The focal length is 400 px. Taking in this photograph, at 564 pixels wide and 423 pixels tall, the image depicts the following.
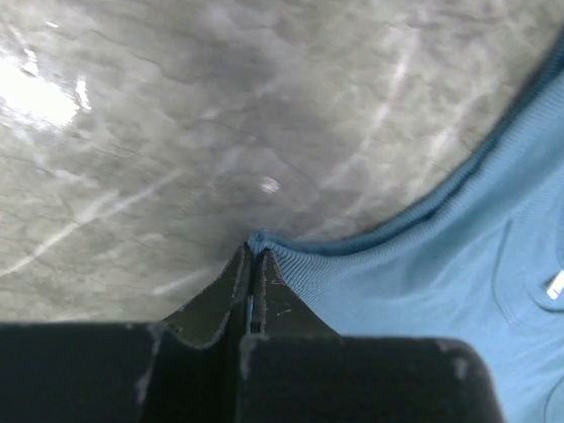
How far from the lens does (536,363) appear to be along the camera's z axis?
0.293m

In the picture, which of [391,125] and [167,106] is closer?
[167,106]

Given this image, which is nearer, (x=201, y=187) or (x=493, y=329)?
(x=201, y=187)

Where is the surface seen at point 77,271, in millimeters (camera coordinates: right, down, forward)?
(-77, 23, 148)

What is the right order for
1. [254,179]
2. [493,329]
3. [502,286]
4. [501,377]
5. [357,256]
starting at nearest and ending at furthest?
[254,179], [357,256], [502,286], [493,329], [501,377]

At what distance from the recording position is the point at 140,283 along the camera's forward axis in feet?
0.523

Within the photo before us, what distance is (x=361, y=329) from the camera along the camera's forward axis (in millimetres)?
215

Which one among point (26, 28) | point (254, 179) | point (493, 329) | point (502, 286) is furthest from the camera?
point (493, 329)

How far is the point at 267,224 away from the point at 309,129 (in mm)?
42

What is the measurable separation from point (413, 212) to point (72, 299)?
148 mm

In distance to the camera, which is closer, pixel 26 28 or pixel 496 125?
pixel 26 28

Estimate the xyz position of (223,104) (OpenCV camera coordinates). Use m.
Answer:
(-0.019, -0.035, 0.130)

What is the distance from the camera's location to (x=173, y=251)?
0.155 metres

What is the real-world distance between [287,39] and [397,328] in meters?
0.168

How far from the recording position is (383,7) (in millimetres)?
127

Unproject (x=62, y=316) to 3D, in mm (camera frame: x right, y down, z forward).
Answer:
(-89, 43, 158)

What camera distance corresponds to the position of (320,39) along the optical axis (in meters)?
0.127

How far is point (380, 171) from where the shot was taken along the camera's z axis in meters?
0.163

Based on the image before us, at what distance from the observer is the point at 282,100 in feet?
0.441

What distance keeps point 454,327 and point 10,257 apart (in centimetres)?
22.9

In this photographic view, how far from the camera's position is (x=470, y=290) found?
220 millimetres

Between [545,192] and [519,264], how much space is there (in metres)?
0.047

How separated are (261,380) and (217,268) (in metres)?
0.138
